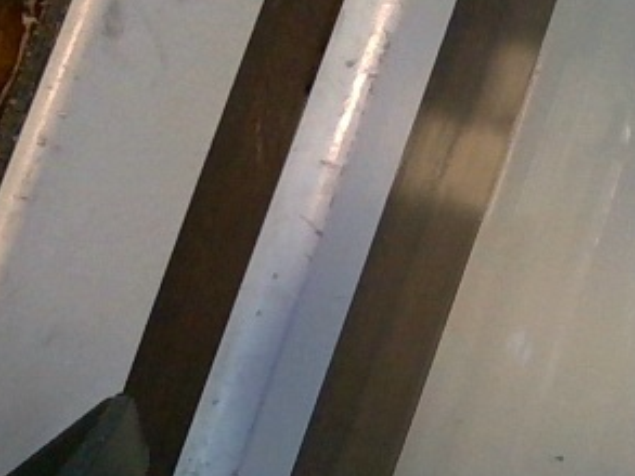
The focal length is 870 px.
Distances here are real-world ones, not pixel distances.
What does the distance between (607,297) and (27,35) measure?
0.630 ft

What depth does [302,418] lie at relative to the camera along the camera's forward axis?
94 mm

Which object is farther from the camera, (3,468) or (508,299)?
(508,299)

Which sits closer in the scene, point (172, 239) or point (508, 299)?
point (172, 239)

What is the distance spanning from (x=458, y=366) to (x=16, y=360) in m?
0.181

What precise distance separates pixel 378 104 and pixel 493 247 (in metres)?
0.181

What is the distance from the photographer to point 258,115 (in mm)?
123

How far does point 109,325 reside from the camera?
0.353 feet

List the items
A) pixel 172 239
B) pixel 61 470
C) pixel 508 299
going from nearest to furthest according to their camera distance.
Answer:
1. pixel 61 470
2. pixel 172 239
3. pixel 508 299

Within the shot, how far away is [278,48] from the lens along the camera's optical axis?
122 mm

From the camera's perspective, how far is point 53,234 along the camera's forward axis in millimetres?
98

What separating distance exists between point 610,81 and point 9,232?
0.209 meters

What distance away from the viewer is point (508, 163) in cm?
26.6

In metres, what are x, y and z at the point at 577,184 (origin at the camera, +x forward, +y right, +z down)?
(0.255, 0.078, -0.016)

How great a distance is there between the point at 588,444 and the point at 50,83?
0.633ft

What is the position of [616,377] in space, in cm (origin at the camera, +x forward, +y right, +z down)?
(23.8, 8.5, 4.0)

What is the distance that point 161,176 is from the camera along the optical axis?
0.109m

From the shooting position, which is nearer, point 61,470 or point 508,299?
point 61,470

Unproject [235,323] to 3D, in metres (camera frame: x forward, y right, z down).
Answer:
(0.089, -0.008, 0.009)

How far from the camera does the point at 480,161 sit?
243mm

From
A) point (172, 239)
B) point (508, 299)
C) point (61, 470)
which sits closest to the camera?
point (61, 470)

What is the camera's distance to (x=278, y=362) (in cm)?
8.7

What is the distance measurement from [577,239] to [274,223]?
18.2cm
